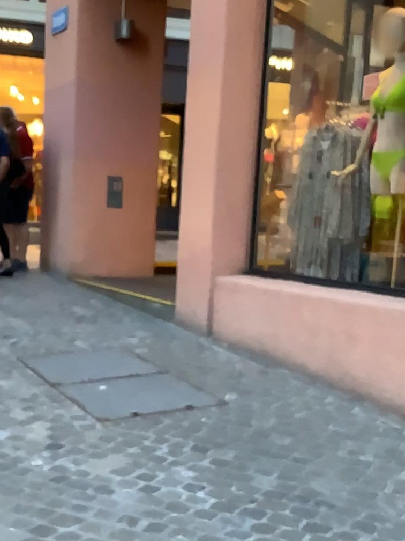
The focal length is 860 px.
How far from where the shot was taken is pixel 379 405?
4349 millimetres

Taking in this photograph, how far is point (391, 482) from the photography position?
330 cm

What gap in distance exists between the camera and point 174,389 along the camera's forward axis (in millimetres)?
4563

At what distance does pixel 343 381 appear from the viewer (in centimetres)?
464

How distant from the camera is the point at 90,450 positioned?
3613mm

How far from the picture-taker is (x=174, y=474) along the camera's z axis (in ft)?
11.0
